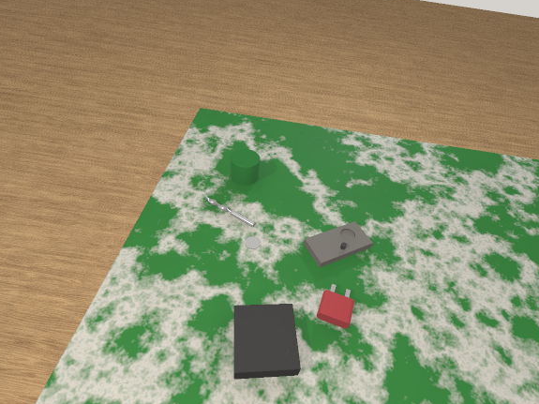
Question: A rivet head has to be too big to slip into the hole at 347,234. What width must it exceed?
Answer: 1.0 inches

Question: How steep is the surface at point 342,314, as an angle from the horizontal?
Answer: 2°

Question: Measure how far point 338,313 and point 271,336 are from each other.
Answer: 4.0 inches

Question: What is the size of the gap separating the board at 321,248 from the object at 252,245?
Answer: 2.9 inches

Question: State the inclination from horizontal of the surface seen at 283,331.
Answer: 0°

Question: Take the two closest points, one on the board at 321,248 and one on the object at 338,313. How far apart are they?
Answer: 1.5 inches

